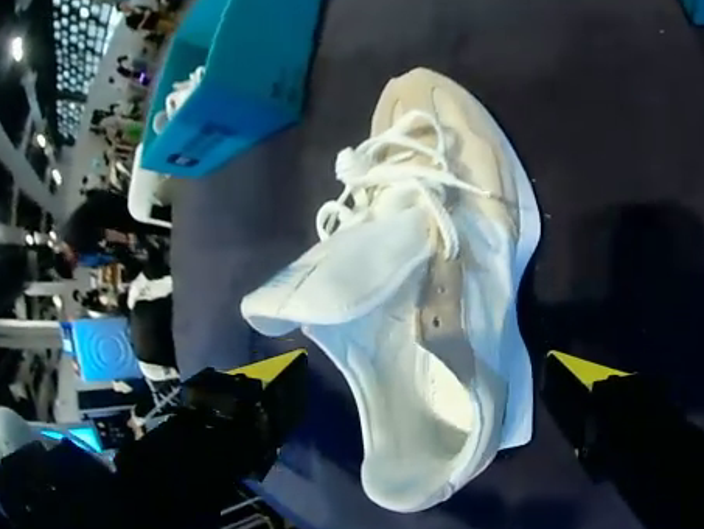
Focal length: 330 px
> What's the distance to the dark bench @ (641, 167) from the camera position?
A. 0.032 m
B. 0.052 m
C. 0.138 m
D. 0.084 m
C. 0.138 m
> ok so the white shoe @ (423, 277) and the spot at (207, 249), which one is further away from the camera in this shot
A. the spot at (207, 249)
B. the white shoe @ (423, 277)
A. the spot at (207, 249)
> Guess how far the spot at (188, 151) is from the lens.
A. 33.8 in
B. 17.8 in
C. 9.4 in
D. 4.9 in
B. 17.8 in
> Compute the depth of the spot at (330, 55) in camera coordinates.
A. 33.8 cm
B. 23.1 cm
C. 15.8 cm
A. 33.8 cm
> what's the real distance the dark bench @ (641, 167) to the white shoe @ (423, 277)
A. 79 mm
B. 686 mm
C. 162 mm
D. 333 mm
C. 162 mm
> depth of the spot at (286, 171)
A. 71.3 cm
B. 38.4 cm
B. 38.4 cm
